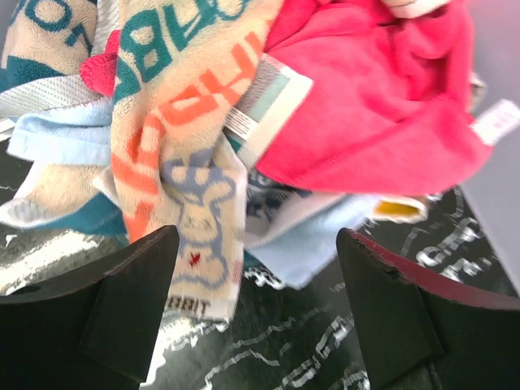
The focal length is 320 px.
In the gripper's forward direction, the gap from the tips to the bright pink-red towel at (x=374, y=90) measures six inches.
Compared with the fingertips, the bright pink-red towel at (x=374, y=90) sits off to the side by four inches right.
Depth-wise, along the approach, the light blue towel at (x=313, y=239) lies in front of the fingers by two inches.
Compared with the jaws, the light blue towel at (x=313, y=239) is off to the right.
